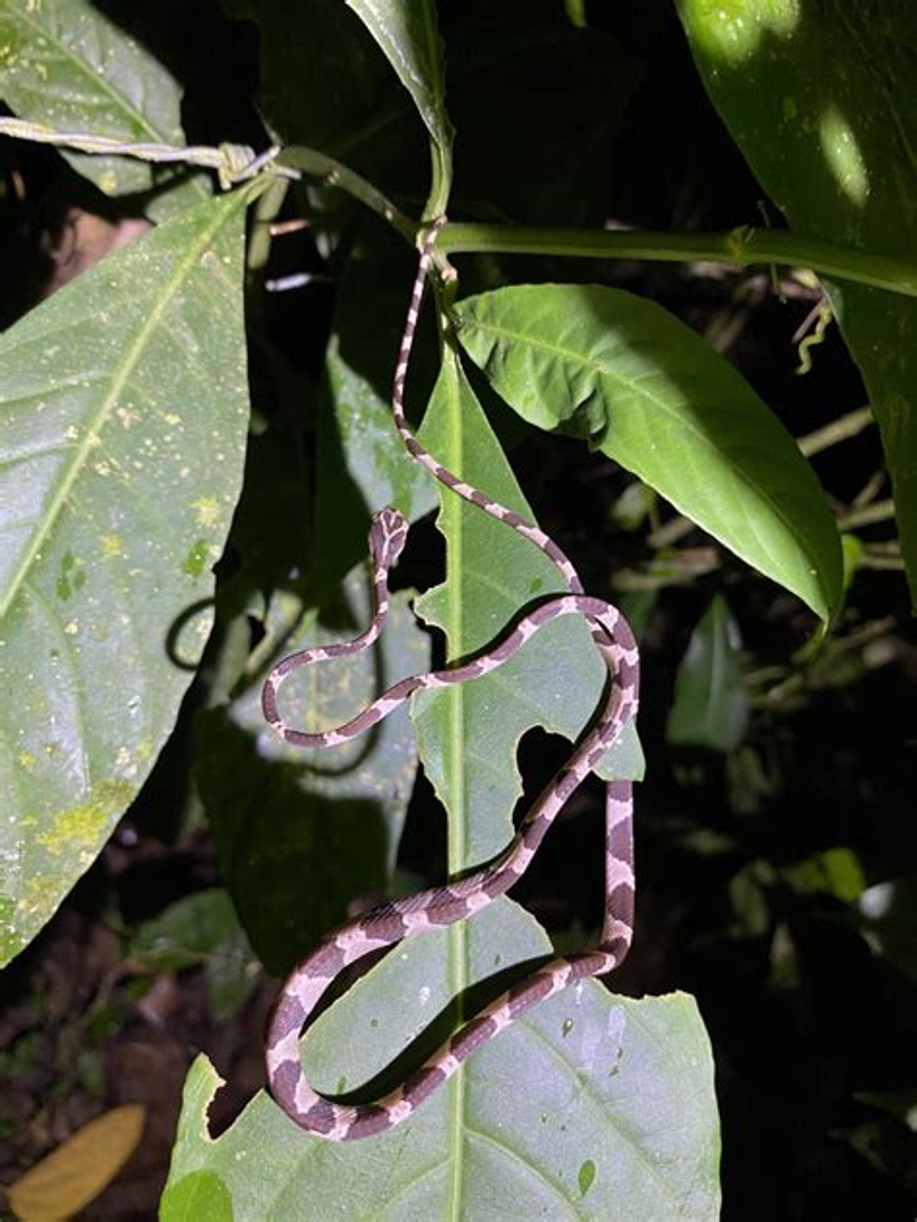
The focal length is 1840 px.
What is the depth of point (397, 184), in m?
0.44
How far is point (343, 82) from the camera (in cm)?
42.9
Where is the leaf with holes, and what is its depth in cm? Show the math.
Pixel: (552, 1058)
Endpoints: (453, 362), (471, 1221)
Apparent size = √((471 − 453)² + (1221 − 362)²) = 859 px
Physical size ≈ 18.0 cm
Distance = focal length × physical size / apparent size = 1840 × 18.0 / 859 = 38.6 cm
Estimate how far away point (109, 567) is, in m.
0.38
